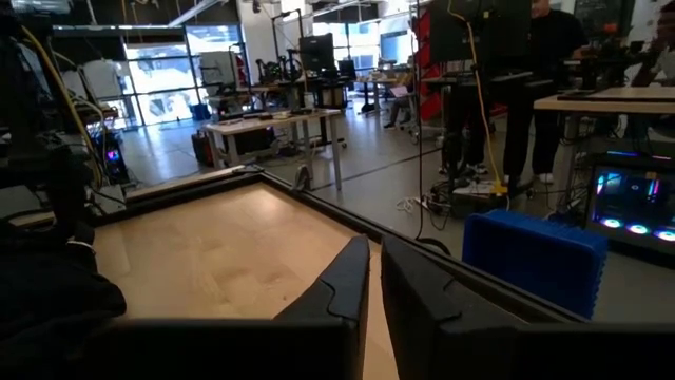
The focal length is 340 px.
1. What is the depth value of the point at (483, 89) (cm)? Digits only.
220.8
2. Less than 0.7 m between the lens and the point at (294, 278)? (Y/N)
Y
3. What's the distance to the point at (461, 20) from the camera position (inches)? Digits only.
85.1
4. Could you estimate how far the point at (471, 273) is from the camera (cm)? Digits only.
40.0
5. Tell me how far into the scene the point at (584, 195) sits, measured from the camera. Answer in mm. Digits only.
2323
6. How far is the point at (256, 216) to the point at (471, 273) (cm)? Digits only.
38.5
